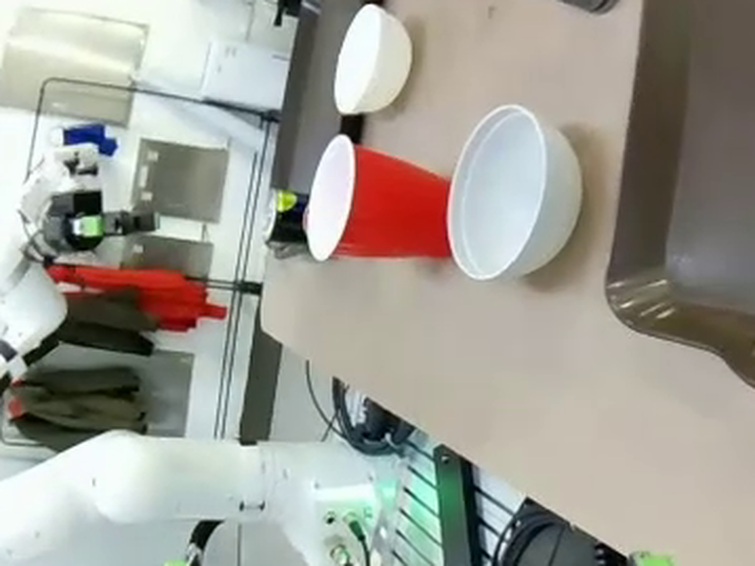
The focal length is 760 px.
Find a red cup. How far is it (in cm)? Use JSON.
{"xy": [379, 205], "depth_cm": 55.3}
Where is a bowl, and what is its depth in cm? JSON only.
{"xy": [491, 205], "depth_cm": 52.5}
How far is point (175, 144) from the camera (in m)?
4.100
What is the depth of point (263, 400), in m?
4.217
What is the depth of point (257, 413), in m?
4.280
